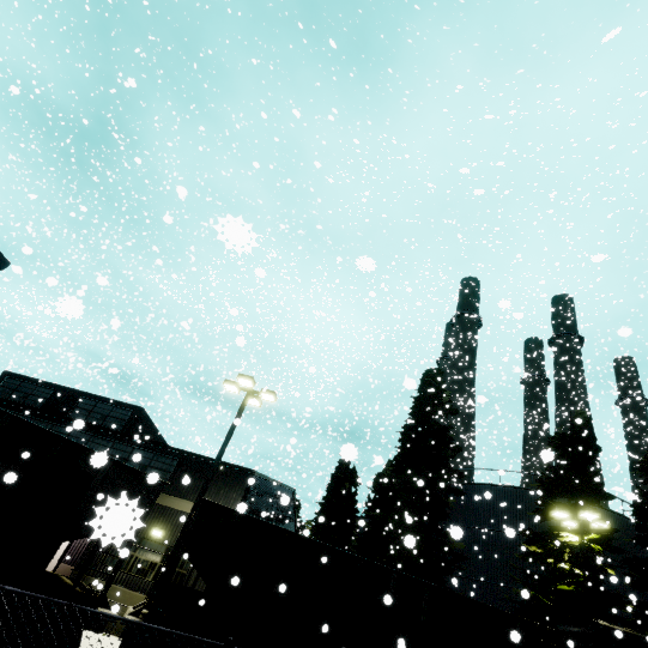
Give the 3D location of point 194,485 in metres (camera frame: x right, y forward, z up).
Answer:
(-6.48, 19.38, -8.11)

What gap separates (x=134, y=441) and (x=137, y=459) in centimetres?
1901

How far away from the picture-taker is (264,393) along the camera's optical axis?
16984 millimetres

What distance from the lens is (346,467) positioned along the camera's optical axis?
21.0 m

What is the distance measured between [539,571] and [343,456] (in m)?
28.1

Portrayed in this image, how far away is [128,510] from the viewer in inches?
61.8

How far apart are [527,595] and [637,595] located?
76.0ft

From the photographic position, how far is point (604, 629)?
38.9ft

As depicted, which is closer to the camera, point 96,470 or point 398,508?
point 96,470

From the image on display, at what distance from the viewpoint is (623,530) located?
2373cm

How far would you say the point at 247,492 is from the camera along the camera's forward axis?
19.6 meters

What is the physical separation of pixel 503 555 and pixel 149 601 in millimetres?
21142

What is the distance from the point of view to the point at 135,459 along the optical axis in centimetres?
445

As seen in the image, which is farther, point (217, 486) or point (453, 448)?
point (453, 448)

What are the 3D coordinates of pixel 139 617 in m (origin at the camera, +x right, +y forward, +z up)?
(-4.55, 9.48, -7.25)

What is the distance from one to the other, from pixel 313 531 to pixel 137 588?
26.3 feet

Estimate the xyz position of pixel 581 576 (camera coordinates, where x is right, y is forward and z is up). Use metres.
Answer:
(12.10, 16.95, -11.82)

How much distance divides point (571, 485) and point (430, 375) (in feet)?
36.2

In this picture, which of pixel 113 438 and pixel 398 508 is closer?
pixel 113 438

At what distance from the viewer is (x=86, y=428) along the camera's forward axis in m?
21.6

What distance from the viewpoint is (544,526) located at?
2369 centimetres

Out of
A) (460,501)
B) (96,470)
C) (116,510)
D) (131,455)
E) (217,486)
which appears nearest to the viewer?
(116,510)

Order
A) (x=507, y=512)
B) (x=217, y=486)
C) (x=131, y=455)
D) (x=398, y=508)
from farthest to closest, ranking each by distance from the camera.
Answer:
(x=507, y=512)
(x=398, y=508)
(x=131, y=455)
(x=217, y=486)
